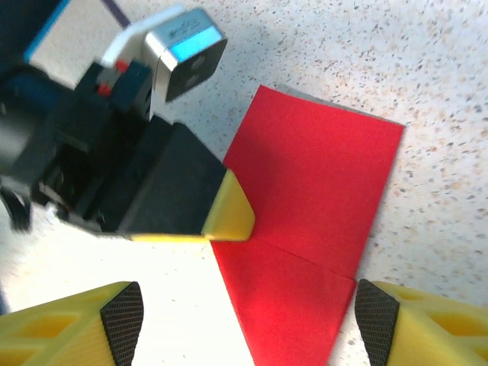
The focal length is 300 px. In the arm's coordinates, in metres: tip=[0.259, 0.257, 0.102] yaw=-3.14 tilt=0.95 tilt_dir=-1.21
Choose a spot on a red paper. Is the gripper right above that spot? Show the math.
Red paper: pixel (310, 163)
Where the gripper would land: (317, 303)
Error right in the picture ≈ 0.004 m
Error up in the picture ≈ 0.086 m
Picture right, in the arm's axes = (cos(yaw), sin(yaw)) = (cos(-3.14), sin(-3.14)) = (-1.000, -0.002)
Picture up, in the arm's axes = (-sin(yaw), cos(yaw)) = (0.002, -1.000)
Move = error right × picture right + error up × picture up = 0.004 × (-1.000, -0.002) + 0.086 × (0.002, -1.000) = (-0.004, -0.086) m
Target = tip + move = (0.259, 0.257) + (-0.004, -0.086) = (0.255, 0.171) m
Length of the move = √((-0.004)² + (-0.086)²) = 0.086 m
Lined up (within 0.02 m)? 0.086 ≥ 0.02, so no
